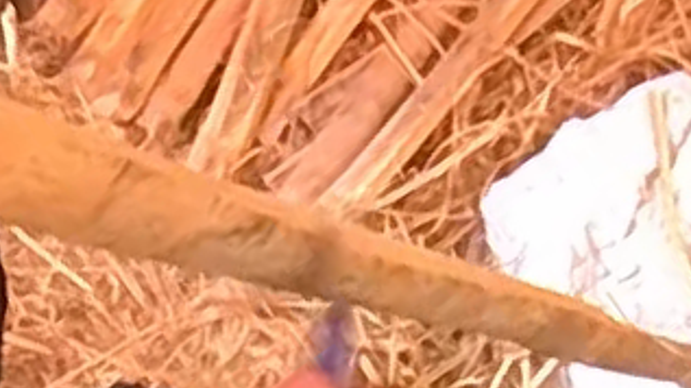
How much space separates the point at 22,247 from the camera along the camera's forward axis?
762 mm

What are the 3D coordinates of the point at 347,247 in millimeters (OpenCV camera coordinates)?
(1, 13, 312)

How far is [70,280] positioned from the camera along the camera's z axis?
30.05 inches

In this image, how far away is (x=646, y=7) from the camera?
82.6cm

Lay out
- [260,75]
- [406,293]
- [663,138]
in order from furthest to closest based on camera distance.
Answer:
[260,75]
[663,138]
[406,293]

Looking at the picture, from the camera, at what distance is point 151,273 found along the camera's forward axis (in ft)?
2.54

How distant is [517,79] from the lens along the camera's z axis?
2.587ft

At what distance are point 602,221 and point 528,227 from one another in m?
0.04

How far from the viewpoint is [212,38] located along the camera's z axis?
2.672 feet

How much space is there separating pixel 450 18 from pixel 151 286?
0.25 metres

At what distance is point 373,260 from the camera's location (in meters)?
0.32

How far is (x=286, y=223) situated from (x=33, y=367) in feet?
1.64

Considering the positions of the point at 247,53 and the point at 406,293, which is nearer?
the point at 406,293

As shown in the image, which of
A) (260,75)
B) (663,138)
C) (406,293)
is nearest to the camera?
(406,293)

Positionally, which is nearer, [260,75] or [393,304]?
[393,304]

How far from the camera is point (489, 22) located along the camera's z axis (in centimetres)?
79.3

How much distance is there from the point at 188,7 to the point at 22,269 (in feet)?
0.65

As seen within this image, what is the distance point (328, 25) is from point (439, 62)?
82 millimetres

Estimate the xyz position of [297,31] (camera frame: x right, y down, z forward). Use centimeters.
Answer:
(-3.0, -10.3, 81.4)

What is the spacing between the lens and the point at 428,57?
79.7cm

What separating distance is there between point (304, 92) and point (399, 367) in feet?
0.63

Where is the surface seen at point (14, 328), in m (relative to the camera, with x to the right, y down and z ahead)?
(-0.191, 0.077, 0.750)

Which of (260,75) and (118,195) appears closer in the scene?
(118,195)
